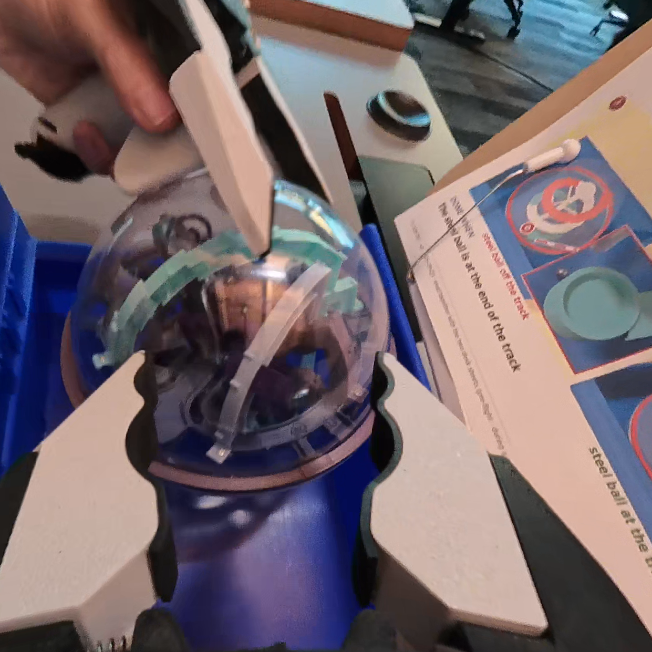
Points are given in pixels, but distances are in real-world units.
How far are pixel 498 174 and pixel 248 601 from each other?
0.281 metres

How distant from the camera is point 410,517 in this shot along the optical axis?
0.242 ft

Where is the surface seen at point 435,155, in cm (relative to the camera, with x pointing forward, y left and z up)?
(59.3, -12.7, 20.3)

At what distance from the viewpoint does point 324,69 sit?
2.044 ft

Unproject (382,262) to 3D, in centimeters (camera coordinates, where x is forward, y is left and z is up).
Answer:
(26.5, -3.0, 3.4)

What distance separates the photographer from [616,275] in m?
0.216

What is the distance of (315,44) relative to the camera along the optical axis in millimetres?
653

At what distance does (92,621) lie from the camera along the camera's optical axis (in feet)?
0.171

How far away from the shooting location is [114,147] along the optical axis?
0.652 feet

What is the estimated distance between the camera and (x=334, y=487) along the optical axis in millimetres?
275

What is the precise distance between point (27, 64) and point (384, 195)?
0.367m

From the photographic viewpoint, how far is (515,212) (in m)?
0.257

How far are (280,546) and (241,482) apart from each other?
0.375 feet

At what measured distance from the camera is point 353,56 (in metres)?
0.674

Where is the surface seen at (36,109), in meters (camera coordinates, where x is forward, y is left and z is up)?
(0.384, 0.266, 0.193)
